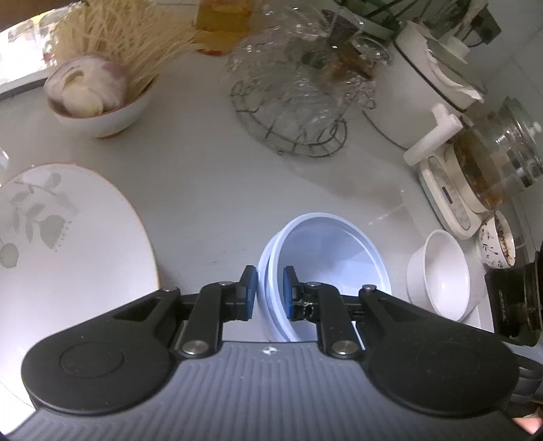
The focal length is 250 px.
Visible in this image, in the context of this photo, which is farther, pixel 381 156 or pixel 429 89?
pixel 381 156

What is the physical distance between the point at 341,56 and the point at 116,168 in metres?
0.23

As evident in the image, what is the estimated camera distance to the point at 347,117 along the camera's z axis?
1.215 feet

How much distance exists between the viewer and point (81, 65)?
132 mm

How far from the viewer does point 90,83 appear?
13.7cm

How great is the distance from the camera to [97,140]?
0.705 feet

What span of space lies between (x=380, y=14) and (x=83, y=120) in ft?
1.56

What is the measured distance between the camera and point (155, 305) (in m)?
0.09

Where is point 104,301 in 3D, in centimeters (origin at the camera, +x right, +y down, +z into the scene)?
(-13.0, 6.7, 15.7)

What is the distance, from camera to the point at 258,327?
202mm

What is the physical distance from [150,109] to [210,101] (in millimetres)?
76

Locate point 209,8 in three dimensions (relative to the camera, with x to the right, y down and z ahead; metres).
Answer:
(-0.090, -0.295, 0.268)

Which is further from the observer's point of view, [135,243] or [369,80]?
[369,80]

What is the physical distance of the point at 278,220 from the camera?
0.25 meters

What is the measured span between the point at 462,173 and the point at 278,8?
38.0cm

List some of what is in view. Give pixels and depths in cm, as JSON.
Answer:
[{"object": "flowered plate", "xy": [65, 244], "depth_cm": 15.9}, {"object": "blue bowl", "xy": [334, 250], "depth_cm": 21.1}, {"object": "desk", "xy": [210, 190], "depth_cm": 24.1}]

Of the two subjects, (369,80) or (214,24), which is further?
(214,24)

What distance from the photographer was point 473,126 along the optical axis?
32.8cm
